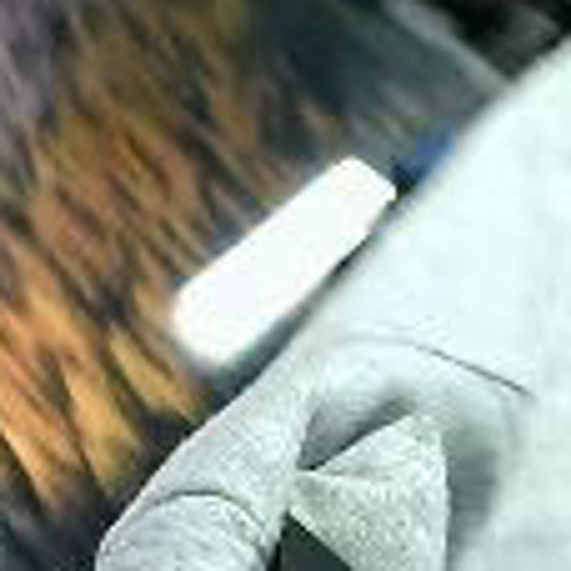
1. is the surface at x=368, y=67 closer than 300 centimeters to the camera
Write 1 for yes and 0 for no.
1
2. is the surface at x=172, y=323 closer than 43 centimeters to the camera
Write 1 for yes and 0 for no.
0
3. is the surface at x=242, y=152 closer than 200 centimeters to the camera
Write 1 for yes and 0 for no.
1
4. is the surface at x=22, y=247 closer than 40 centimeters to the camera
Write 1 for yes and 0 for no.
0
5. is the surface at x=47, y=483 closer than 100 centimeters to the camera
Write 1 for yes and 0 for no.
1
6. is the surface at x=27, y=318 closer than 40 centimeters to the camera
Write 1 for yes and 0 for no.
0
